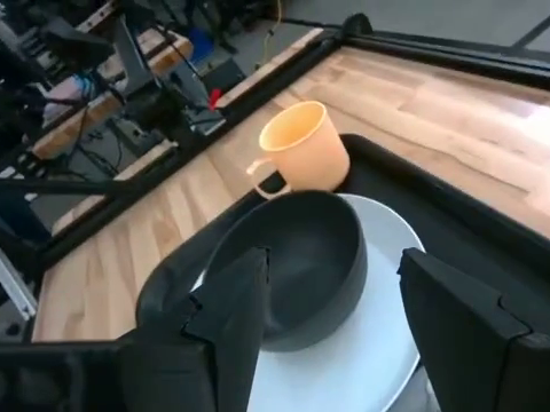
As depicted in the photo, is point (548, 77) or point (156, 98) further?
point (156, 98)

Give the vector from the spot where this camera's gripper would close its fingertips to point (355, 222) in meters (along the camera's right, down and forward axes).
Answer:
(0.046, -0.005, 0.189)

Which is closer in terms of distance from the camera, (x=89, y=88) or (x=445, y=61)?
(x=445, y=61)

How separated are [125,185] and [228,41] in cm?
430.2

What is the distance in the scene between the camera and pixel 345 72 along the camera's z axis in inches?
25.91

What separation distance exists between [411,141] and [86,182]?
1.864ft

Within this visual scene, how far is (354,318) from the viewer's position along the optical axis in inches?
12.67

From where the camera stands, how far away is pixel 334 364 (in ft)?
0.998

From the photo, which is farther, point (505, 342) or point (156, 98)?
point (156, 98)

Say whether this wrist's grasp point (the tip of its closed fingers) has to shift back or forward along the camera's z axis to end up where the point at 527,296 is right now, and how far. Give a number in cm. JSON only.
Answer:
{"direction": "forward", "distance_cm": 15.1}

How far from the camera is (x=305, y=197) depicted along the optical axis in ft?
1.145

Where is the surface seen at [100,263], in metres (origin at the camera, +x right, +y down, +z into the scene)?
(-0.290, 0.097, 0.648)

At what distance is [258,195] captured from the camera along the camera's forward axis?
0.506 meters

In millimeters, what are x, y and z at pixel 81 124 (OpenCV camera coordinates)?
(-791, -338, 1601)

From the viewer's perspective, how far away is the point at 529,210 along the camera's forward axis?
0.305 metres

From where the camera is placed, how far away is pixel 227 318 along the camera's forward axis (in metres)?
0.066

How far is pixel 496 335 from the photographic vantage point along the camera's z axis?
6.0 cm

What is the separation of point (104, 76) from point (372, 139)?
151.6cm

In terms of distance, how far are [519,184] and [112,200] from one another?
0.692 meters

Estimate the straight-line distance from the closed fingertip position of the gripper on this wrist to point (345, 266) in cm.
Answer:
22.7

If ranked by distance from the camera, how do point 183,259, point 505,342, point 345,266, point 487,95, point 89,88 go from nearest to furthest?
1. point 505,342
2. point 345,266
3. point 487,95
4. point 183,259
5. point 89,88

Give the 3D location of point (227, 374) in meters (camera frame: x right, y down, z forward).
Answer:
(-0.008, 0.030, 0.068)

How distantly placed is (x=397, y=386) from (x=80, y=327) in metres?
0.460

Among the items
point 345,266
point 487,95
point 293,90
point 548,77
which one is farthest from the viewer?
point 293,90

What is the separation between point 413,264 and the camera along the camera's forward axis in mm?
94

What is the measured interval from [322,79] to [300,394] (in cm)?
55.1

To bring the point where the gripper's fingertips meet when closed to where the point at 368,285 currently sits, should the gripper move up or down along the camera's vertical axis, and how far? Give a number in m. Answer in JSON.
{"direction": "down", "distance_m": 0.055}
